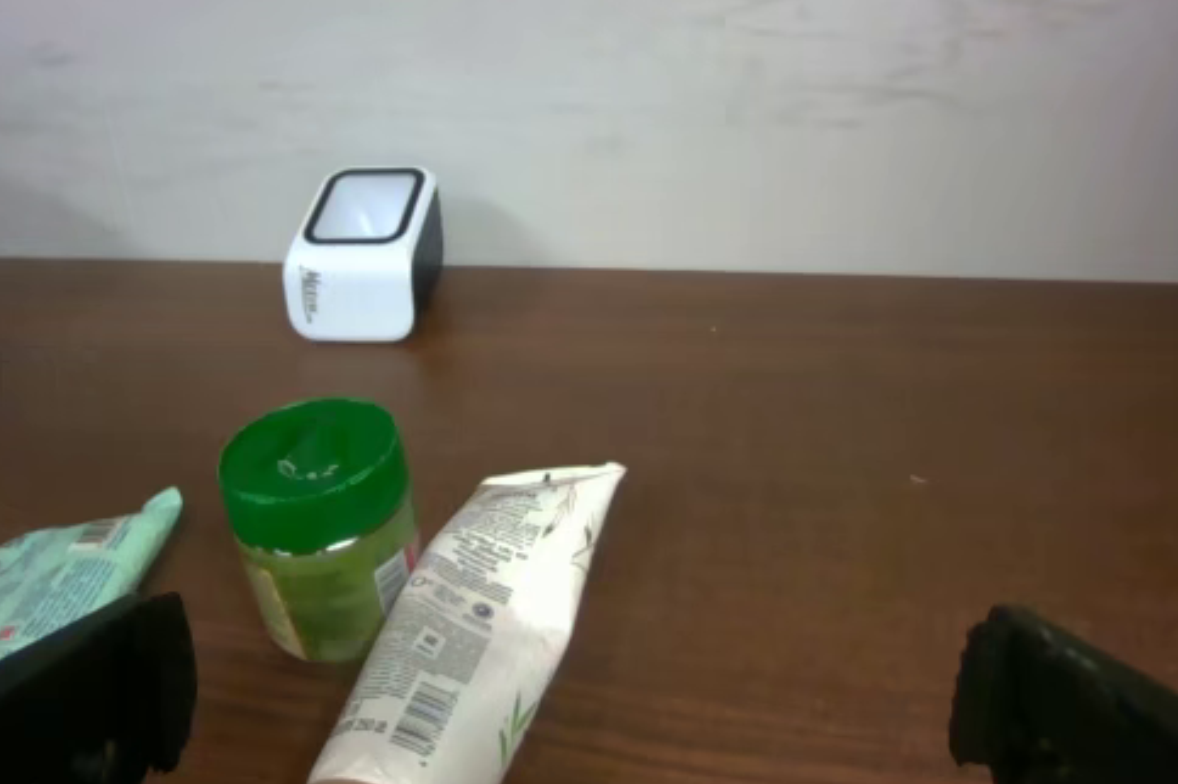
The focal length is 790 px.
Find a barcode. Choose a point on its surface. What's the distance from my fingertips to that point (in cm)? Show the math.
Where the fingertips would meet: pixel (560, 645), depth: about 9.5 cm
Barcode: pixel (432, 702), depth: about 23.9 cm
Ahead = object depth - fingertip depth = 23.9 - 9.5 = 14.4 cm
Right of the fingertips: about -3.9 cm
Down from the fingertips: about 7.0 cm
Total distance = sqrt(ahead^2 + right^2 + down^2) = sqrt(14.4^2 + (-3.9)^2 + 7.0^2) = 16.5 cm
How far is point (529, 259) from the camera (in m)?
0.65
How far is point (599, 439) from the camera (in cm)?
43.3
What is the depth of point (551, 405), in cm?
46.6
